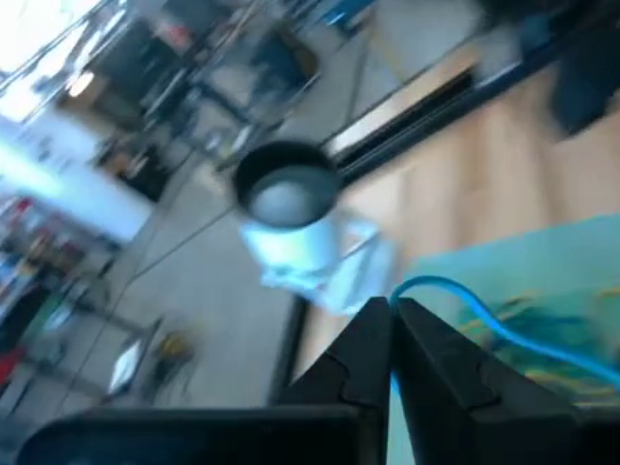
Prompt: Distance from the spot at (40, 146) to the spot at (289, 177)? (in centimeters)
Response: Looks like 546.7 cm.

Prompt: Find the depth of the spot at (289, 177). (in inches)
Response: It's about 17.9 in away.

